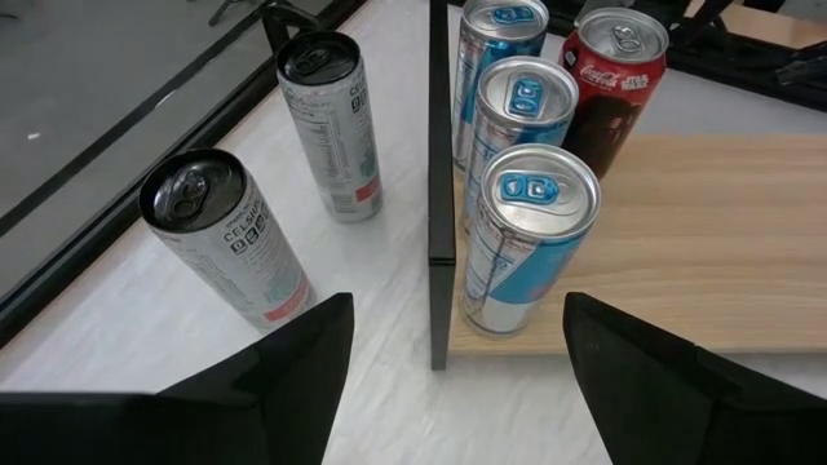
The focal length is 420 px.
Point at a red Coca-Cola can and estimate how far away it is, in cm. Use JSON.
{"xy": [613, 80], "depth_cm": 24.7}
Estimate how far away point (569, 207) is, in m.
0.175
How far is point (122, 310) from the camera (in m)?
0.345
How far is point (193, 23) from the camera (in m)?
1.969
